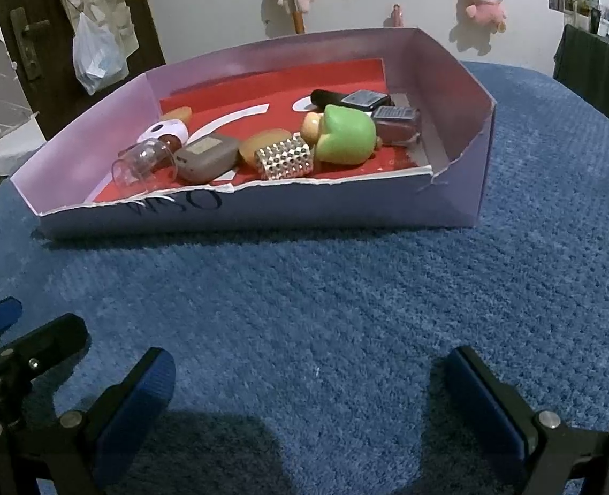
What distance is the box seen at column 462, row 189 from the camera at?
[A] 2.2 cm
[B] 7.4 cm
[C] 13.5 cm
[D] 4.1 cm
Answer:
C
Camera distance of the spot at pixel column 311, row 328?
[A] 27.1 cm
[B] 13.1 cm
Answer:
B
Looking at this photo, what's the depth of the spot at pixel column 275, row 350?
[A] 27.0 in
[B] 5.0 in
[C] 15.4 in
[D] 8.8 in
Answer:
B
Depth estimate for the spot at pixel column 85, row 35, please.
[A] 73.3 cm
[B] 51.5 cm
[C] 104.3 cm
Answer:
A
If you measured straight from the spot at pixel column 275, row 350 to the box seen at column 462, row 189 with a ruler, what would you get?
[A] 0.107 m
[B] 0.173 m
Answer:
A
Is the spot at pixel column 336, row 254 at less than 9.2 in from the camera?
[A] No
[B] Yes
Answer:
B
